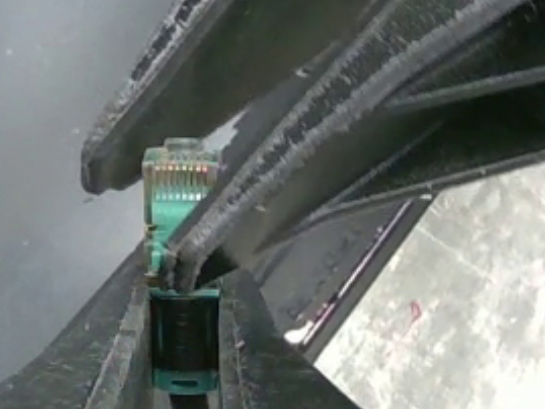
Would you say the plug @ 183,187 sits under 7 centimeters away from the camera? (yes/no)
no
Work out how far the point at 211,266 is from the camera's viewpoint. [centimetres]
11.8 centimeters
Is distance camera to the point at 485,312 smaller than 29 centimeters? (yes/no)
no
Where along the depth axis is the point at 130,53, counting from the camera, in centimetres?
58.1 centimeters
